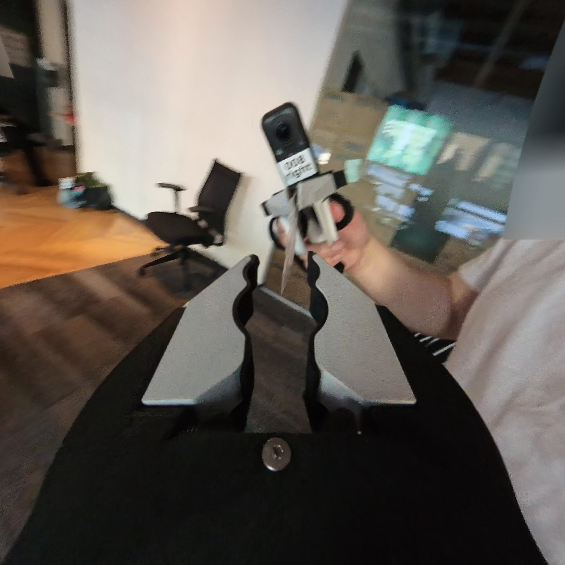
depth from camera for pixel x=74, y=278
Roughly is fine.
1.9 m
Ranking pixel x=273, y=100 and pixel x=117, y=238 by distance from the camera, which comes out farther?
pixel x=117, y=238
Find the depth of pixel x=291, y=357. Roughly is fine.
1.8 m
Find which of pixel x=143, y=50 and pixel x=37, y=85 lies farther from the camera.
pixel x=37, y=85
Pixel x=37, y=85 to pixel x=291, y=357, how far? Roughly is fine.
6.0 m
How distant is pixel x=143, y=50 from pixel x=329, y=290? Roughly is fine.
3.2 m
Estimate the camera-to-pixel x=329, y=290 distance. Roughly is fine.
0.1 m
